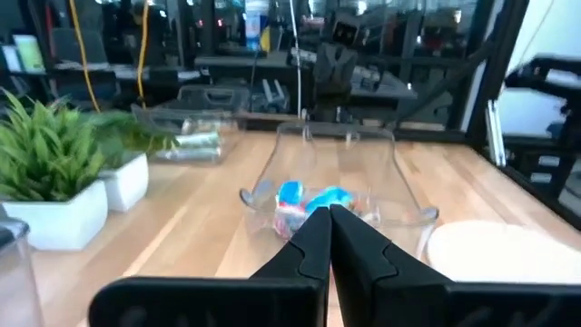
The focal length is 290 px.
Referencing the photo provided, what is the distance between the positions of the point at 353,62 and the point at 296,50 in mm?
110

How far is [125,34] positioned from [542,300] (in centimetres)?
327.7

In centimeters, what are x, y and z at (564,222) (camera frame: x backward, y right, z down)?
(-44.1, 41.1, 8.4)

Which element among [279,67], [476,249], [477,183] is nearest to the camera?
[476,249]

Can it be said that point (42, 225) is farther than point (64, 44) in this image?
No

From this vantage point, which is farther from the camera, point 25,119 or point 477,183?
point 477,183

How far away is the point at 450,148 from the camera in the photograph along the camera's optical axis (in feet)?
2.384

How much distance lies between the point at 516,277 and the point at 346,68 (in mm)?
402

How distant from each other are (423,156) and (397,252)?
654mm

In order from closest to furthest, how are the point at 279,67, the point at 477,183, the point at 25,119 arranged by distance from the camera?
the point at 25,119 < the point at 477,183 < the point at 279,67

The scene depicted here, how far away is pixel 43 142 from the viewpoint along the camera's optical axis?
29.3 cm

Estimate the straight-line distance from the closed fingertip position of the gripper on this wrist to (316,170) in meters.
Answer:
0.460

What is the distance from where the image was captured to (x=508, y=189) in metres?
0.532

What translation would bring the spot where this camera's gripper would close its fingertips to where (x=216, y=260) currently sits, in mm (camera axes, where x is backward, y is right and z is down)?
(-219, -96, 86)

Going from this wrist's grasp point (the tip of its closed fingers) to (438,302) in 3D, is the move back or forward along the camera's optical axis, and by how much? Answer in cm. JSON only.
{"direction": "back", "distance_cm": 7.4}

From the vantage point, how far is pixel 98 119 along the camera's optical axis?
36.2 centimetres

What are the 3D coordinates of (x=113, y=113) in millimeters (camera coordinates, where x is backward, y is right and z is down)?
(-383, -237, -69)

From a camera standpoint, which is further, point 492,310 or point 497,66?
point 497,66

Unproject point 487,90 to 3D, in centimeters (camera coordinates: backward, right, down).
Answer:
(-67.3, 45.1, -17.6)

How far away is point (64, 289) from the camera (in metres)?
0.278

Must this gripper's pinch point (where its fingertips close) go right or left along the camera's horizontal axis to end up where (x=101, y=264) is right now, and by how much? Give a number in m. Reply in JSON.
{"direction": "left", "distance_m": 0.216}

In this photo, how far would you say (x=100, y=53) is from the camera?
105.79 inches

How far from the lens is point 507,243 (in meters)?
0.372

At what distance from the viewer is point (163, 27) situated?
7.884ft

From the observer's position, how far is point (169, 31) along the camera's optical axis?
2.409m

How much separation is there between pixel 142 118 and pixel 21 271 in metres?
0.368

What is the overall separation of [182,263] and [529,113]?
2.898 ft
